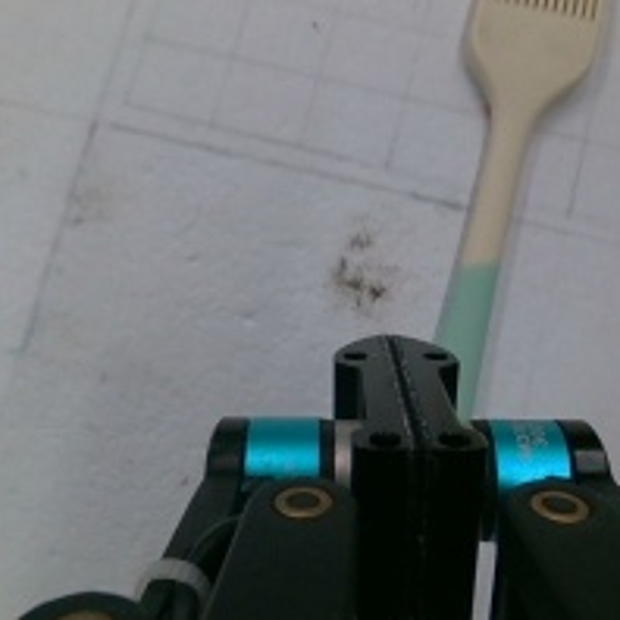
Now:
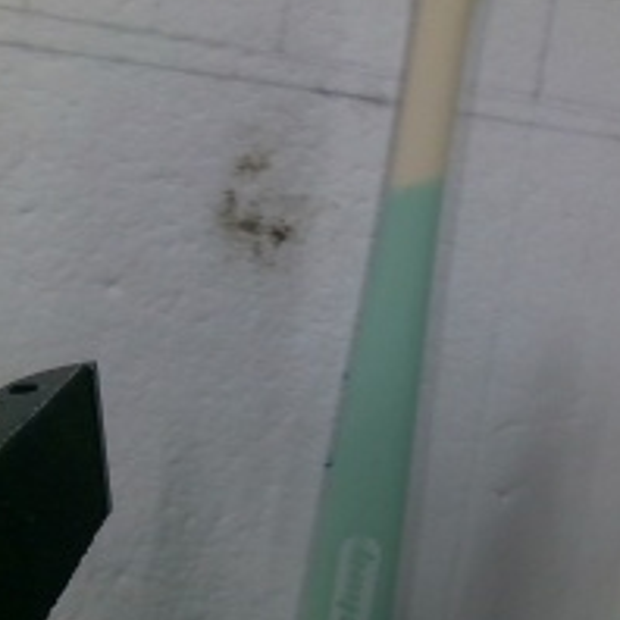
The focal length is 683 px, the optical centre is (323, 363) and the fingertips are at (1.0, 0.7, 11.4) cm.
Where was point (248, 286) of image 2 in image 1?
[350, 328]
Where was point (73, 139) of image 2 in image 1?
[233, 212]
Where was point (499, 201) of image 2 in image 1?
[539, 284]
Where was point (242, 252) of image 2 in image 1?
[347, 302]
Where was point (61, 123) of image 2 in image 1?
[226, 201]
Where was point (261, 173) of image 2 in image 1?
[366, 248]
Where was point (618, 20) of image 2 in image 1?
out of view
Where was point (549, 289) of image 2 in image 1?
[573, 350]
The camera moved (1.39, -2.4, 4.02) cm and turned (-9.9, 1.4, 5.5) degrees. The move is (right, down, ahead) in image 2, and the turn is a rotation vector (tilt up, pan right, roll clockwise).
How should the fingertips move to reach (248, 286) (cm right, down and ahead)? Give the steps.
Same point in image 1: (350, 328)
Lens distortion: small
Without the rotation = (350, 328) rotated by (9.9, -1.4, -5.5) degrees = (324, 206)
Shift in y = 206 − 286 = -80 px
Pixels from centre = 206 − 363 = -157 px
Depth = (focal length × move down − pixels from centre × move ahead) / shift = (683 × (-2.4) − (-157) × 4.02) / (-80) = (-1639.2 − (-631.14)) / (-80) = -1008.06 / (-80) = 12.6 cm
Right of the camera = (x − centre x) × depth / focal length = (248 − 323) × 12.6 / 683 = -1.4 cm
Down from the camera = (y − centre y) × depth / focal length = (286 − 363) × 12.6 / 683 = -1.4 cm
Offset = (right, down, depth) − fingertips = (-1.4, -1.4, 12.6) − (1.0, 0.7, 11.4) = (-2.4, -2.1, 1.2) cm
Between the fingers? no
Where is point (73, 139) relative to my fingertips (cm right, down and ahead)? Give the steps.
Same point in image 1: (233, 212)
Lens distortion: small
Without the rotation = (233, 212) rotated by (9.9, -1.4, -5.5) degrees = (190, 92)
Shift in x = 190 − 73 = 117 px
Pixels from centre = 190 − 323 = -133 px
Depth = (focal length × move right − pixels from centre × move ahead) / shift = (683 × 1.39 − (-133) × 4.02) / 117 = (949.37 − (-534.66)) / 117 = 1484.03 / 117 = 12.7 cm
Right of the camera = (x − centre x) × depth / focal length = (73 − 323) × 12.7 / 683 = -4.6 cm
Down from the camera = (y − centre y) × depth / focal length = (139 − 363) × 12.7 / 683 = -4.2 cm
Offset = (right, down, depth) − fingertips = (-4.6, -4.2, 12.7) − (1.0, 0.7, 11.4) = (-5.6, -4.9, 1.3) cm
Between the fingers? no
